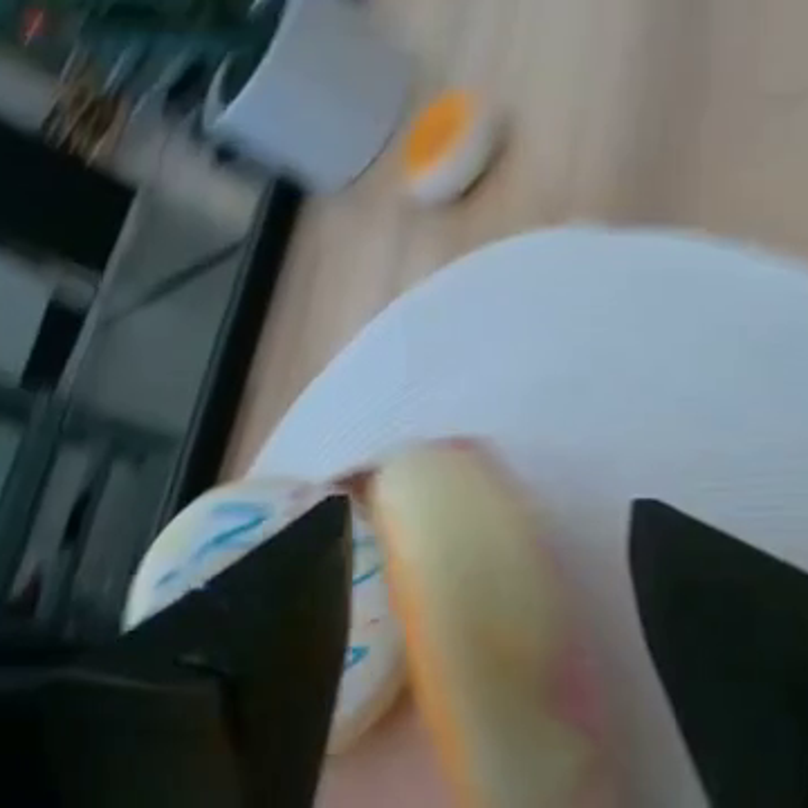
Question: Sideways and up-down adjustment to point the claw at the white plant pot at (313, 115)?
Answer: Correction is 7.0 cm to the left and 7.1 cm up.

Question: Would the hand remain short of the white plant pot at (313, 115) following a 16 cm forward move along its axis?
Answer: Yes

